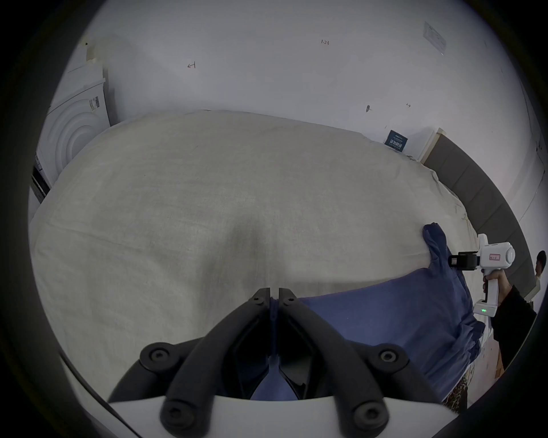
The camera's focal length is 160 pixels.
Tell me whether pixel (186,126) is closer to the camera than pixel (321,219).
nope
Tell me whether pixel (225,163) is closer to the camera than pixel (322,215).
nope
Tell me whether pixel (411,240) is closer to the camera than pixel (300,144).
yep
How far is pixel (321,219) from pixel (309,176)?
5.0 inches
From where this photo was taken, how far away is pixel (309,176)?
14.2 inches
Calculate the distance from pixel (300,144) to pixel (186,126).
16.6 inches
